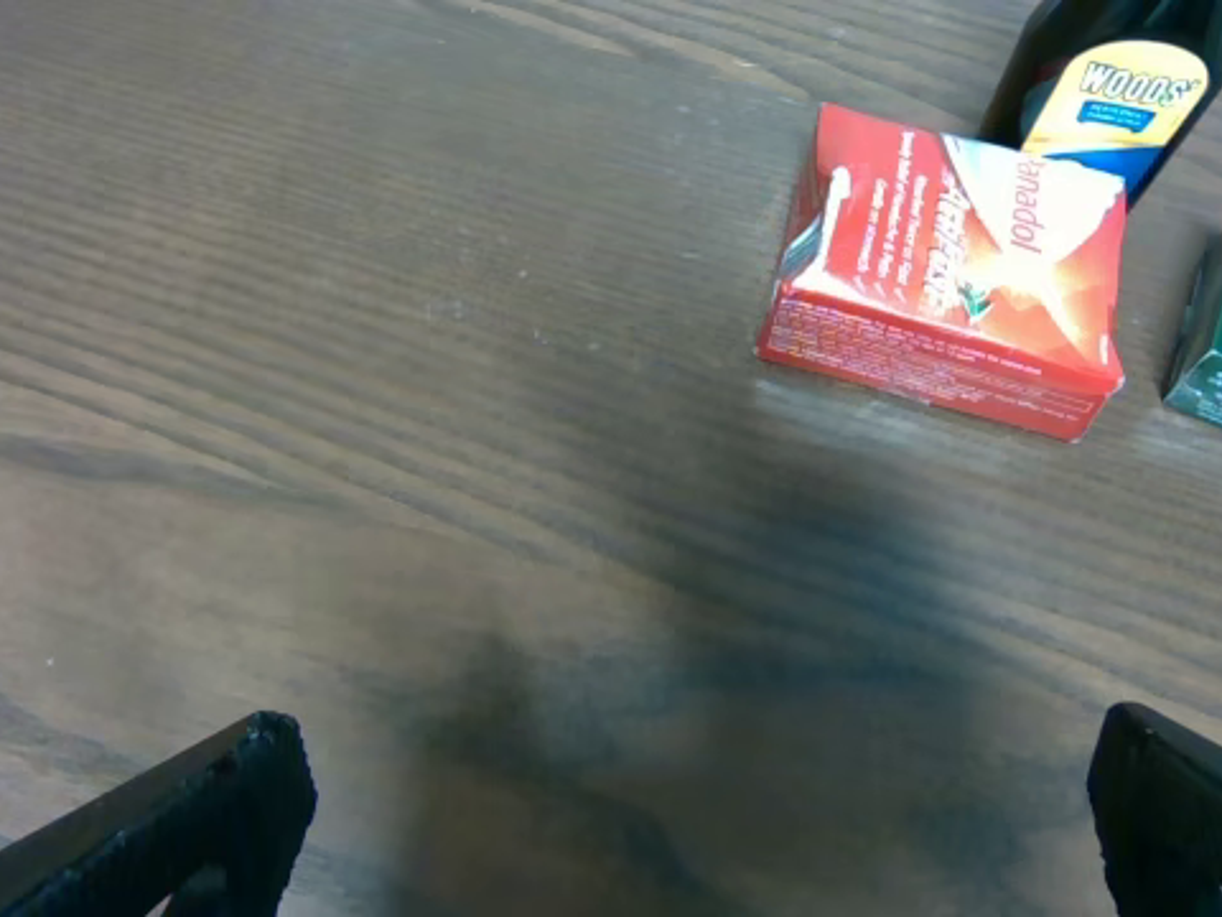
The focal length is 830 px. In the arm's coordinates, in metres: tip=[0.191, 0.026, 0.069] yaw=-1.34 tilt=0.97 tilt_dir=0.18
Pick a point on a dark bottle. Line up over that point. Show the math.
Dark bottle: at (1118, 64)
Where the gripper would land: (641, 827)
Error right in the image ≈ 0.109 m
Error up in the image ≈ 0.167 m
Image right, in the arm's axes = (cos(yaw), sin(yaw)) = (cos(-1.34), sin(-1.34)) = (0.229, -0.973)
Image up, in the arm's axes = (-sin(yaw), cos(yaw)) = (0.973, 0.229)
Move = error right · image right + error up · image up = 0.109 · (0.229, -0.973) + 0.167 · (0.973, 0.229) = (0.187, -0.068) m
Goal = tip + move = (0.191, 0.026) + (0.187, -0.068) = (0.378, -0.042) m
Length of the move = √(0.187² + (-0.068)²) = 0.199 m
Lined up before moving (within 0.02 m)? 0.199 ≥ 0.02, so no
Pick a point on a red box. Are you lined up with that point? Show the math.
Red box: at (943, 301)
Where the gripper would land: (641, 827)
Error right in the image ≈ 0.067 m
Error up in the image ≈ 0.114 m
Image right, in the arm's axes = (cos(yaw), sin(yaw)) = (cos(-1.34), sin(-1.34)) = (0.229, -0.973)
Image up, in the arm's axes = (-sin(yaw), cos(yaw)) = (0.973, 0.229)
Move = error right · image right + error up · image up = 0.067 · (0.229, -0.973) + 0.114 · (0.973, 0.229) = (0.126, -0.039) m
Goal = tip + move = (0.191, 0.026) + (0.126, -0.039) = (0.317, -0.013) m
Length of the move = √(0.126² + (-0.039)²) = 0.132 m
Lined up (within 0.02 m)? 0.132 ≥ 0.02, so no
